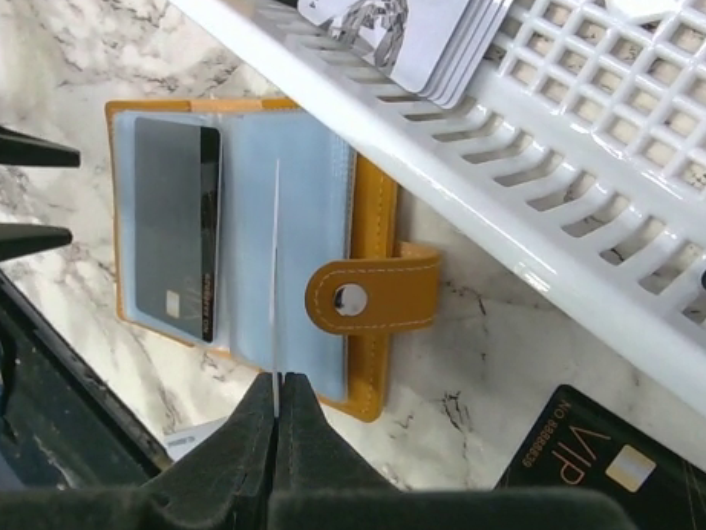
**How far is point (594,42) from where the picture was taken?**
15.0 centimeters from the camera.

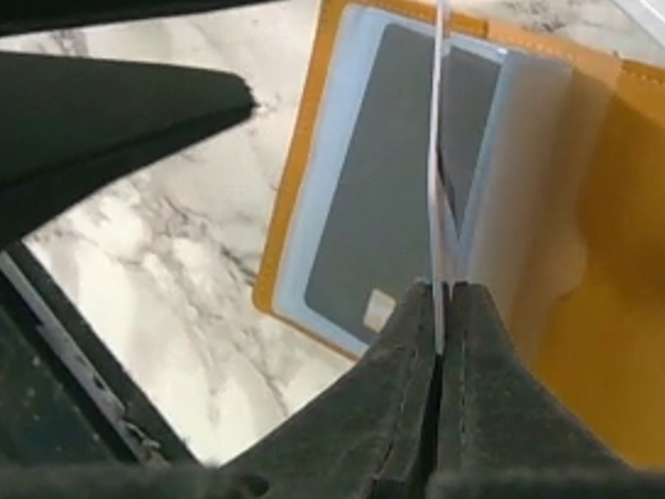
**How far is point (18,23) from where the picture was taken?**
14.7 centimeters from the camera.

